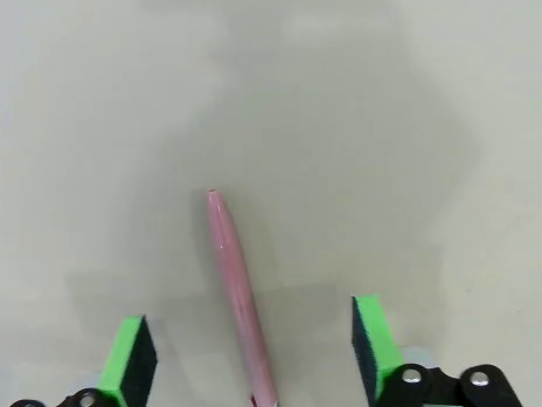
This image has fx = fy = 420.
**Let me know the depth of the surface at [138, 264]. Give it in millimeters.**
Approximately 156mm.

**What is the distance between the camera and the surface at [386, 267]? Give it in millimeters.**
It's about 156mm away.

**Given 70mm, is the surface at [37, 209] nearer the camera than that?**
nope

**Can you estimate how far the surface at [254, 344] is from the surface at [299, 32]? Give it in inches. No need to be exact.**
It comes to 5in.

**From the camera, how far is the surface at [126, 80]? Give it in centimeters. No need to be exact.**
I'd estimate 13cm.

